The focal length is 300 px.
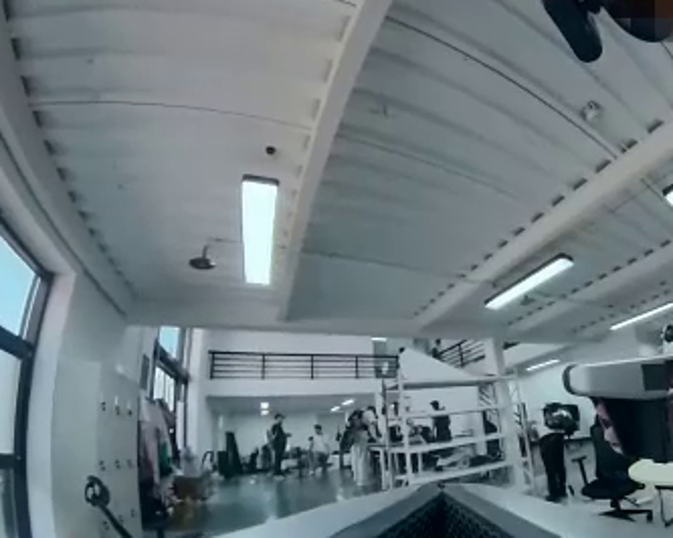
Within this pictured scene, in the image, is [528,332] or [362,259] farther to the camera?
[528,332]

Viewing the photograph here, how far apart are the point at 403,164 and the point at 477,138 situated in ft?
1.685

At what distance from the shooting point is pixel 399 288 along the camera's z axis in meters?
3.565

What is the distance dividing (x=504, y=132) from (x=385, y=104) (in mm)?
748

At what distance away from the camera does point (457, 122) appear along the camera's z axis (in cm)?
169.2

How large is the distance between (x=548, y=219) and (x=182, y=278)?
3.638 meters

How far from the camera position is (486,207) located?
2.282 meters

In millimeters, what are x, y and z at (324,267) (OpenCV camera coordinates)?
(-125, -12, 3226)

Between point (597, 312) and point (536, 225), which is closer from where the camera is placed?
point (536, 225)

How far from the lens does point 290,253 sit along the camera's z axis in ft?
8.679

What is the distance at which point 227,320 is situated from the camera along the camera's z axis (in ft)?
12.346

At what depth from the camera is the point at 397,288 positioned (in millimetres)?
3568

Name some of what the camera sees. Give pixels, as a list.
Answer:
- ceiling [148, 65]

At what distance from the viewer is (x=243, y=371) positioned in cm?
578.6

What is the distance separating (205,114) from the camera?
1743mm

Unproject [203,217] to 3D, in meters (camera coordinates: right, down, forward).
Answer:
(-1.065, -0.423, 2.532)

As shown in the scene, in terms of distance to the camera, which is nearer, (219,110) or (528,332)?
(219,110)

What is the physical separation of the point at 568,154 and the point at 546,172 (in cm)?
21.5
